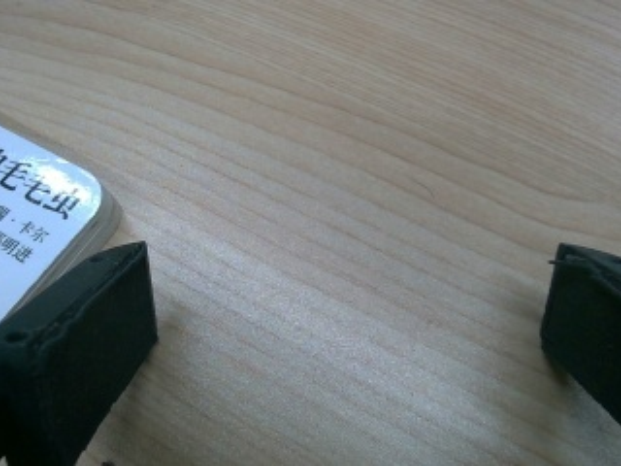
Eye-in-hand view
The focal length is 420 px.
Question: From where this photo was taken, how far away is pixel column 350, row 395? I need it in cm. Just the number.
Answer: 9.1

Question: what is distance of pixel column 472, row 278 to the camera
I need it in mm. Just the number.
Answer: 102

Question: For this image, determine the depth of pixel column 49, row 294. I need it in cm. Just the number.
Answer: 6.4

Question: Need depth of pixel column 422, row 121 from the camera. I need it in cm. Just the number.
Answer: 12.5

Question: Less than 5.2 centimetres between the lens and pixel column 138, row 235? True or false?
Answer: false

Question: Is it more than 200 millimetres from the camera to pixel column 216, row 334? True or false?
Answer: false

